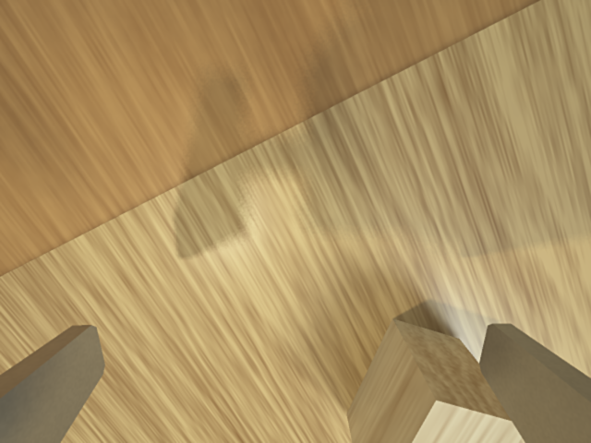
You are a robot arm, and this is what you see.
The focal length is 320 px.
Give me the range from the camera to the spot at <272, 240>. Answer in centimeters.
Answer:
It's 12.3 centimeters away.
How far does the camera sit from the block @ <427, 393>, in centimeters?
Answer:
It's roughly 9.8 centimeters from the lens.
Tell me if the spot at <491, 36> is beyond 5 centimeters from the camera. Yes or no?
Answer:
yes
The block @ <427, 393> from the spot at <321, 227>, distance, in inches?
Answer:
Estimated: 2.5 inches.
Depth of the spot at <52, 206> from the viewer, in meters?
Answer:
The spot at <52, 206> sits about 0.119 meters away.
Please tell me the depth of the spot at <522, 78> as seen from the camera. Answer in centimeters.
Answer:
Its depth is about 10.8 centimeters.
